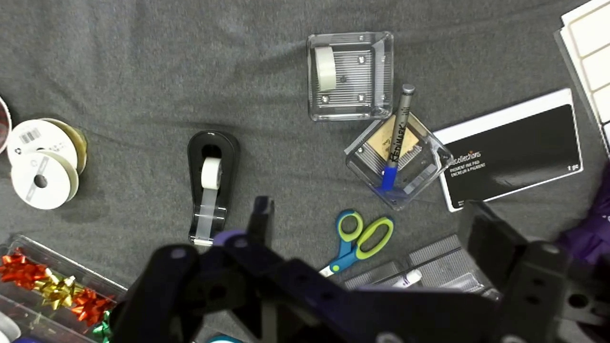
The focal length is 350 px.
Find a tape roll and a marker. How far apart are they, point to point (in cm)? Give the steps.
Tape roll: pixel (210, 169), depth ≈ 46.4 cm
Marker: pixel (391, 169), depth ≈ 48.3 cm
Gap in the image plane ≈ 24.4 cm
Depth gap = 48.3 - 46.4 = 1.9 cm
Total distance = sqrt(gap in the image plane^2 + depth gap^2) = sqrt(24.4^2 + 1.9^2) = 24.5 cm
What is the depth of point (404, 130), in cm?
43.4
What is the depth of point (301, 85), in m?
0.494
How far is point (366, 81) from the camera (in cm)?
49.1
